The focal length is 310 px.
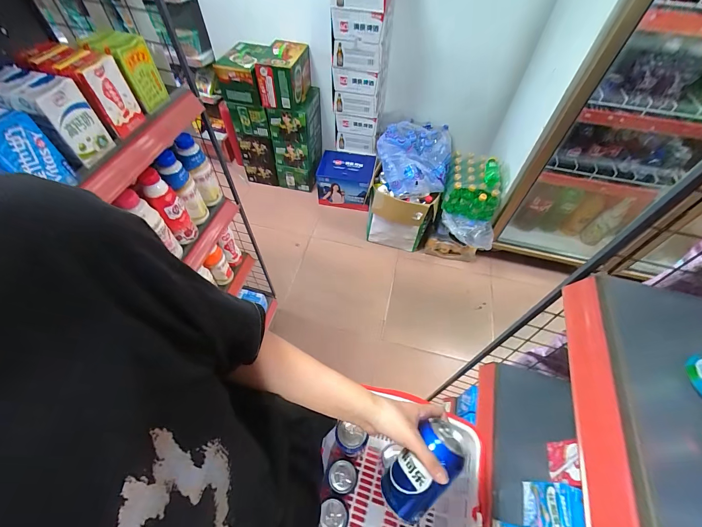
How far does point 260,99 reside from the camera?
1499 mm

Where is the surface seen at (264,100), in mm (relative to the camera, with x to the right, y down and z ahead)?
(-420, -793, 1491)

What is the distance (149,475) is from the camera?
179 mm

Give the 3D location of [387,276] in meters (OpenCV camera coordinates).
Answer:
(0.205, 0.071, 1.752)

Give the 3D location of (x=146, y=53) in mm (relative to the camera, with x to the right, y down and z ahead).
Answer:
(-355, -364, 534)

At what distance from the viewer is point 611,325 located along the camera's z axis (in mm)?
357

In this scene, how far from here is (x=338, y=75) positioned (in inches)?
61.89

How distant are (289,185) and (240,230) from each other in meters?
1.023

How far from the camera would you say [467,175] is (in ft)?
4.950

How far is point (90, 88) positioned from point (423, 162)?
1.262 meters

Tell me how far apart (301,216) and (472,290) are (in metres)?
1.061

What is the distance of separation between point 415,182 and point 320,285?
0.763 metres

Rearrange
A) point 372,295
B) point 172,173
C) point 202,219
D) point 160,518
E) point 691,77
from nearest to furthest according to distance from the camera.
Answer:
1. point 160,518
2. point 172,173
3. point 202,219
4. point 691,77
5. point 372,295

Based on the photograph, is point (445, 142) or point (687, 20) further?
point (445, 142)

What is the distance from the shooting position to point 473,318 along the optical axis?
5.222 feet

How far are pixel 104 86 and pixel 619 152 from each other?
1.684 metres

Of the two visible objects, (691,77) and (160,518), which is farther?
(691,77)

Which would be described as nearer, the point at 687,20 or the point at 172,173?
the point at 172,173

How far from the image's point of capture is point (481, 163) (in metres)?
1.561

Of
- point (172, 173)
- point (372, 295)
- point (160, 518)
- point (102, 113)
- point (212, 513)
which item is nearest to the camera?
point (160, 518)

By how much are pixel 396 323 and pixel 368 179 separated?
0.843 m

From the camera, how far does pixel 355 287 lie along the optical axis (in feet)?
5.753

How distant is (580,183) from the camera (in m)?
1.394
